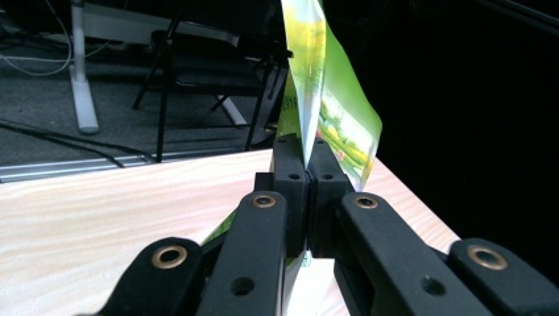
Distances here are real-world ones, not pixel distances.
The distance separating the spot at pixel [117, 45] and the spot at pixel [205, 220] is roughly 1.79m.
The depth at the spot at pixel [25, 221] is 0.28m.
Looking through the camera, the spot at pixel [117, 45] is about 1.72m away.
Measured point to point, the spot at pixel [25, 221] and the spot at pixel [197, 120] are 1.29m apart.
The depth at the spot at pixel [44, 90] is 1.28m.
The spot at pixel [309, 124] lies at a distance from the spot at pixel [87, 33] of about 1.61m.
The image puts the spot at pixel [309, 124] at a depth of 0.10m.
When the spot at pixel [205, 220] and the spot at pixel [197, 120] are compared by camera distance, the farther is the spot at pixel [197, 120].
